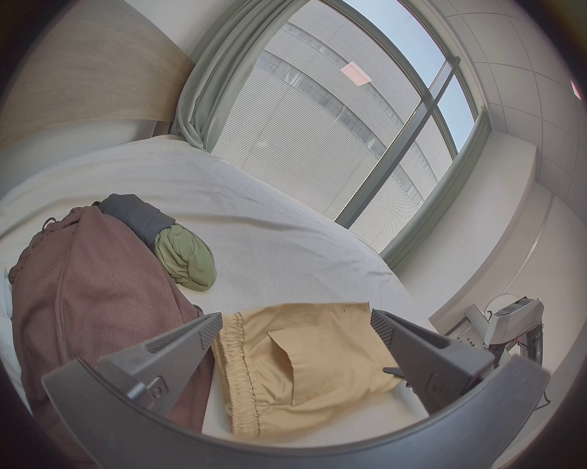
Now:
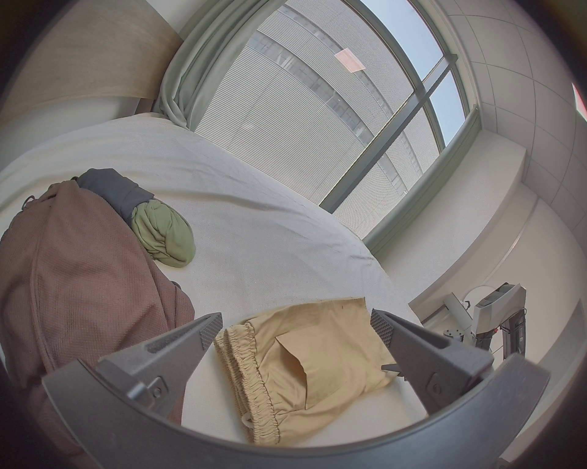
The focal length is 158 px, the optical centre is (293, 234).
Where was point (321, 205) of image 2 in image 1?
[337, 221]
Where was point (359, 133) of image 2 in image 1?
[371, 145]
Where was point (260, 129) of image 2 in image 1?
[275, 148]
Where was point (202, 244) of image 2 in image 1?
[222, 267]
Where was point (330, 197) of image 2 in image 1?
[345, 212]
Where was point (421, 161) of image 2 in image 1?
[435, 169]
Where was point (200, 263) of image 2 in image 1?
[221, 287]
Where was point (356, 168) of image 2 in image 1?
[371, 181]
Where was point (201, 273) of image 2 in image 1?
[222, 296]
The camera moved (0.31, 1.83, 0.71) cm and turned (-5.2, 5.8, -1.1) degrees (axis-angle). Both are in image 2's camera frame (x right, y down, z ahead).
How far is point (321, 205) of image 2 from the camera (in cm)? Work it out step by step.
Match in image 1: (337, 221)
Lens distortion: small
Without the rotation = (337, 221) rotated by (5.2, -5.8, 1.1) degrees = (321, 208)
Parallax in y = 208 - 205 = 3 px, too small to triangulate
Depth by eye ≈ 156.2 cm
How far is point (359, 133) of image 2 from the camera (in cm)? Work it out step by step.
Match in image 1: (371, 145)
Lens distortion: too large to triangulate
Depth by eye ≈ 120.7 cm
